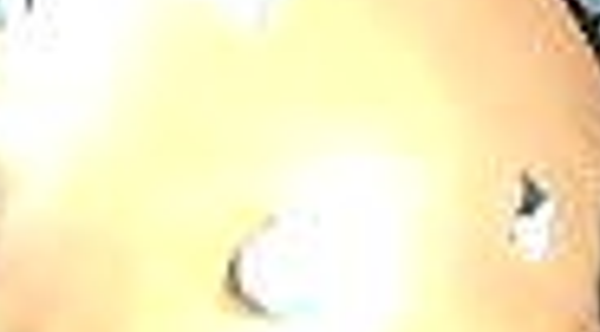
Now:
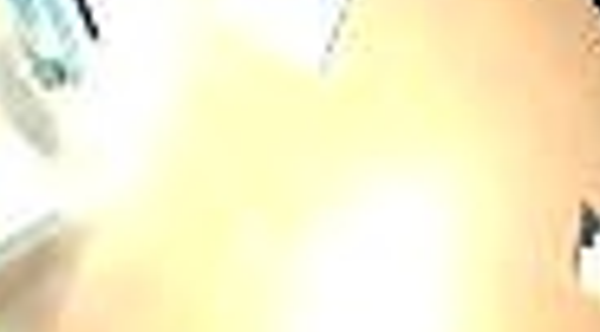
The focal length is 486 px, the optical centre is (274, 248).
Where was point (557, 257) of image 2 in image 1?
[497, 224]
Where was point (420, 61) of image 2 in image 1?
[362, 24]
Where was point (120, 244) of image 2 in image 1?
[51, 188]
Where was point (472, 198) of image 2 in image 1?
[409, 160]
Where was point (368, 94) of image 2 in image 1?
[305, 52]
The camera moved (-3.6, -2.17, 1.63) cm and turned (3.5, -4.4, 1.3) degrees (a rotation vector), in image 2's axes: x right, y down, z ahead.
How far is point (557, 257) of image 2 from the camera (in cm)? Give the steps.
In image 1: (497, 224)
Lens distortion: too large to triangulate
Depth by eye ≈ 80.2 cm
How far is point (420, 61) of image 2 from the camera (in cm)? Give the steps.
In image 1: (362, 24)
Lens distortion: too large to triangulate
Depth by eye ≈ 64.0 cm
